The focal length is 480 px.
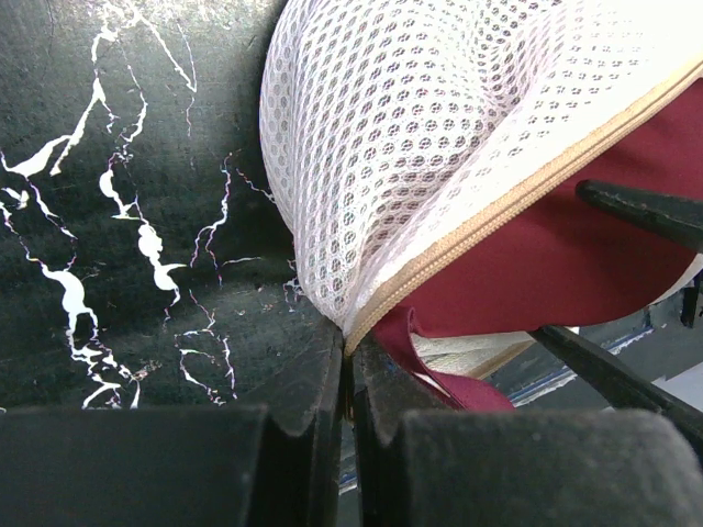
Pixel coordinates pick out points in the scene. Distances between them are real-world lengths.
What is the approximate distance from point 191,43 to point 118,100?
3.4cm

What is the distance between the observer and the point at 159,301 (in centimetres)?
19.5

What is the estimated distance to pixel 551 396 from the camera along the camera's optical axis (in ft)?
1.09

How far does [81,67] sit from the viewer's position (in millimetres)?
160

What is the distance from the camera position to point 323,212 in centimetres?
12.6

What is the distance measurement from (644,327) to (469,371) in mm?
262

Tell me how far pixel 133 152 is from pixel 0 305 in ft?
0.24

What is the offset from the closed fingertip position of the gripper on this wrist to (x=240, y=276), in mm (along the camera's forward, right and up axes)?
(57, -47, 14)

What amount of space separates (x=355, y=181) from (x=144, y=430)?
97mm

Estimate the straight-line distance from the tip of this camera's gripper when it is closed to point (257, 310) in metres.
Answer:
0.08

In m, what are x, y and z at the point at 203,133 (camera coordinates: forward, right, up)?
(0.184, -0.057, 0.050)

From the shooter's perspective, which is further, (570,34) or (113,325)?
(113,325)

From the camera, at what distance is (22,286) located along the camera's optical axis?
171mm

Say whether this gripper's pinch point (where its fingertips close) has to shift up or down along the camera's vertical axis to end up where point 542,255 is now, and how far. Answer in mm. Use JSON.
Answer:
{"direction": "up", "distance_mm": 22}

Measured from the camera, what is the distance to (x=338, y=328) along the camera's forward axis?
0.413 feet

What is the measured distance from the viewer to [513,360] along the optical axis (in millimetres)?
306

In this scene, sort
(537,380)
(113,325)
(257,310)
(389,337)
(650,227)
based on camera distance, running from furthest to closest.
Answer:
1. (537,380)
2. (257,310)
3. (113,325)
4. (650,227)
5. (389,337)

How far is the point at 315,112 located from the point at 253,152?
68 millimetres

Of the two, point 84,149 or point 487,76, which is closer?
point 487,76

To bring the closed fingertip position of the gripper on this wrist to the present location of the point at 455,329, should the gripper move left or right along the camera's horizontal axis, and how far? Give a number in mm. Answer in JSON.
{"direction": "right", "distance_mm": 35}

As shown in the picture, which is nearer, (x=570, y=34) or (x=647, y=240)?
(x=570, y=34)

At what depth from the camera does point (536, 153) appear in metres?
0.11

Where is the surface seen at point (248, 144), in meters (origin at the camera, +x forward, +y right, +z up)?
(0.192, -0.041, 0.048)

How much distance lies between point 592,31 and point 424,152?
0.171 feet

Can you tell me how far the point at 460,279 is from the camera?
151 mm

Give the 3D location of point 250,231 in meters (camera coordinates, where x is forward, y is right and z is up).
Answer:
(0.203, -0.043, 0.014)

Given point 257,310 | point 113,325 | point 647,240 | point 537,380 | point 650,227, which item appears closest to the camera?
point 650,227
